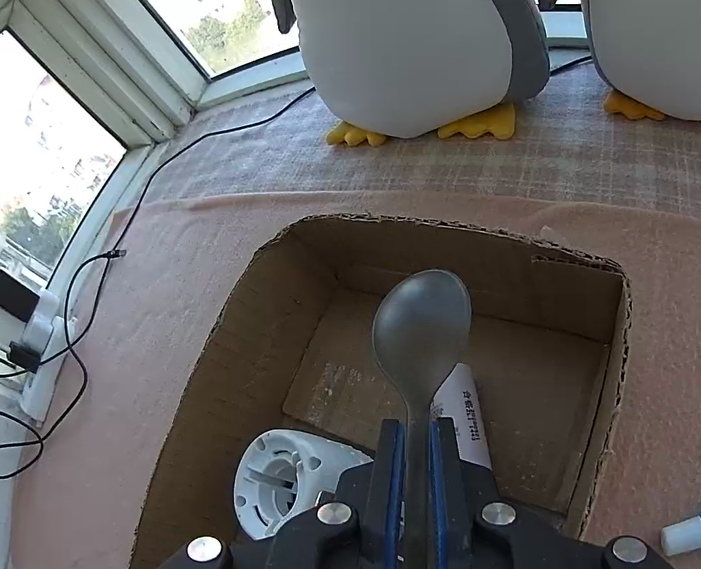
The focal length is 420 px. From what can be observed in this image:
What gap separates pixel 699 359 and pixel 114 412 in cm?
41.3

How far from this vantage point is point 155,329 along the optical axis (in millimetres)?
336

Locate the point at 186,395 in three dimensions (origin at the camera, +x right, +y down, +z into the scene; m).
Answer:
(-0.079, 0.050, 0.185)

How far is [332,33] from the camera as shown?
0.246 metres

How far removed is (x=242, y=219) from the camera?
1.126 ft

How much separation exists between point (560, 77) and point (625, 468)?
0.277m

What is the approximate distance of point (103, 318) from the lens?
401mm

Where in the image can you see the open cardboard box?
(616, 367)

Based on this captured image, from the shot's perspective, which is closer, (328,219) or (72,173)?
(328,219)

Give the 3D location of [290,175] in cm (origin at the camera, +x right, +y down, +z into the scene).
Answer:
(-5.2, -9.2, 34.7)

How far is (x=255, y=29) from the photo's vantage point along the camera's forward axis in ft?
1.455

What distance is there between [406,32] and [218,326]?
0.200 metres

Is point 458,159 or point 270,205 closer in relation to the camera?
point 458,159

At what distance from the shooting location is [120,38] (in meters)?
0.429

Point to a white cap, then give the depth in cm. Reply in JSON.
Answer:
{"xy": [684, 535], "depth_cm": 9.9}

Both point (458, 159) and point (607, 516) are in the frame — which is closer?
point (607, 516)

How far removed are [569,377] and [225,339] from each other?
161 mm

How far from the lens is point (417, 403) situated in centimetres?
11.7

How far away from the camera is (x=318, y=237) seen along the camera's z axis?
0.696 ft

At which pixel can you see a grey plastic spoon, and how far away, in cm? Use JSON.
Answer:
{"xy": [419, 340], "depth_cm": 12.6}
